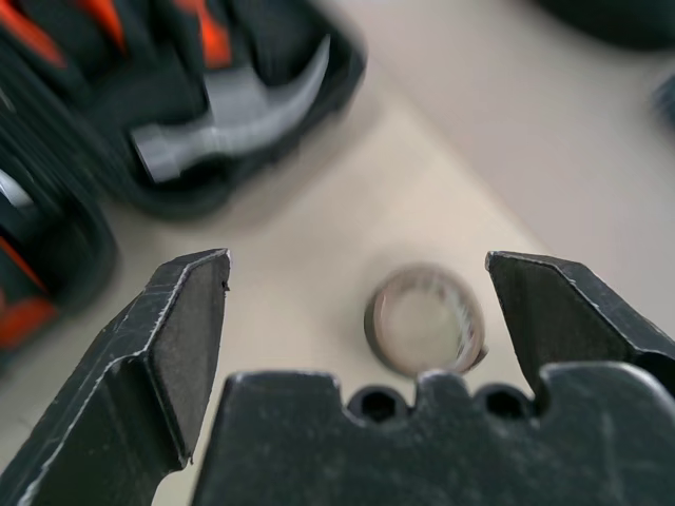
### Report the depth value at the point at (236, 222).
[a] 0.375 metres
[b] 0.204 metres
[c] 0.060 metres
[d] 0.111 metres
b

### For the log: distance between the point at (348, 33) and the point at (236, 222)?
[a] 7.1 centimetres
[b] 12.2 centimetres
b

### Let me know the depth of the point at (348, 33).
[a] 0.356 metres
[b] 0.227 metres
b

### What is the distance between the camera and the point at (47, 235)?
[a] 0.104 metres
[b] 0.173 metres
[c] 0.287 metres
b

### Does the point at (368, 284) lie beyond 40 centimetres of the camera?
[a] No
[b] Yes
a

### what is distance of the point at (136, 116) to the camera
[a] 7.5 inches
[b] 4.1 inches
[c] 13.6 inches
a

